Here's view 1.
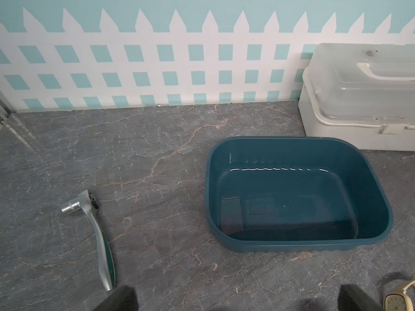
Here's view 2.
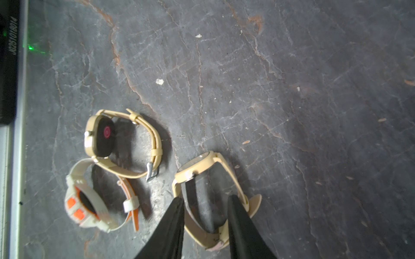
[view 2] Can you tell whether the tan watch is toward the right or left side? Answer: Left.
